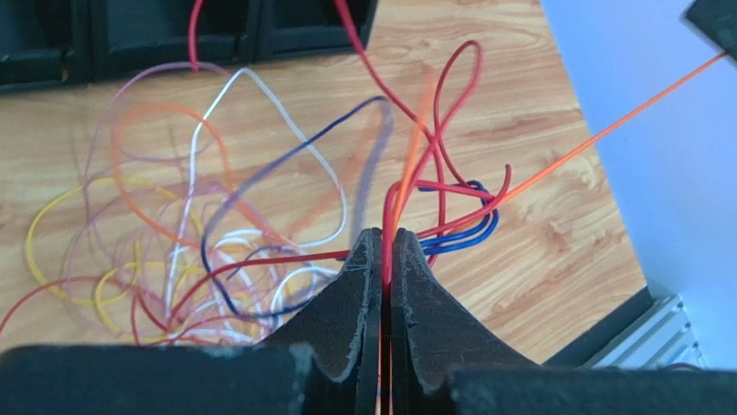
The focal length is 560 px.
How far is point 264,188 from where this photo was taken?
46.0 centimetres

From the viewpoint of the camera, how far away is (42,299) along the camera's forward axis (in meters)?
0.355

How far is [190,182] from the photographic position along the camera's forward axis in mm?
425

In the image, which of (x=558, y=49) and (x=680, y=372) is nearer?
(x=680, y=372)

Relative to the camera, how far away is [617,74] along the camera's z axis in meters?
0.784

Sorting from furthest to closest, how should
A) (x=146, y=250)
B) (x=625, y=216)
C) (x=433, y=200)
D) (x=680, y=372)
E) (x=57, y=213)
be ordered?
(x=625, y=216) → (x=433, y=200) → (x=146, y=250) → (x=57, y=213) → (x=680, y=372)

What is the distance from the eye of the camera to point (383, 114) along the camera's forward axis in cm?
55.3

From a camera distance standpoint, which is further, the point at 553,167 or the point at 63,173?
the point at 553,167

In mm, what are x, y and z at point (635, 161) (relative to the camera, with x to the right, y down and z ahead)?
(386, -66, 794)

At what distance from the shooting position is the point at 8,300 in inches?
13.57

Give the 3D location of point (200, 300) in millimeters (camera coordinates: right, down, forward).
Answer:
(-119, 66, 410)

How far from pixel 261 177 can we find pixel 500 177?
0.968 ft

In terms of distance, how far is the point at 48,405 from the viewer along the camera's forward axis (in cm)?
3.2

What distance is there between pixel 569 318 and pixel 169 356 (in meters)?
0.670

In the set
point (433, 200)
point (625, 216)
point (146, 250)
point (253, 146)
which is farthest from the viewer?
point (625, 216)

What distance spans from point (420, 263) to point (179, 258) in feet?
1.066

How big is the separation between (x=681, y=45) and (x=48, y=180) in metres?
0.733

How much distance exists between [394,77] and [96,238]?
322mm

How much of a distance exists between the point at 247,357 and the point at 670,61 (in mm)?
829

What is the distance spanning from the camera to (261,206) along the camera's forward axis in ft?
1.492

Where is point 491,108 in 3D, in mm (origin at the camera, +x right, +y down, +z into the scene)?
(145, -116, 654)

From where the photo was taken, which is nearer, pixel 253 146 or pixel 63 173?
pixel 63 173

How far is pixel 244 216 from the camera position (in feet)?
1.459
